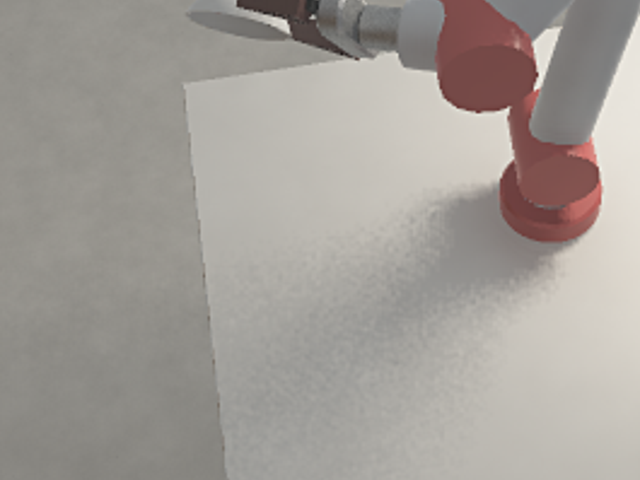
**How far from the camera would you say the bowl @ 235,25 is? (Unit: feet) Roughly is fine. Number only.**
5

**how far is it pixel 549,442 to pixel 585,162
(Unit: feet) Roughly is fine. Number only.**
1

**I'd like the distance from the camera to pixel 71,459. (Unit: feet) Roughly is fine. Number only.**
8

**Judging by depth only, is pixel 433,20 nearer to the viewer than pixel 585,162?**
Yes

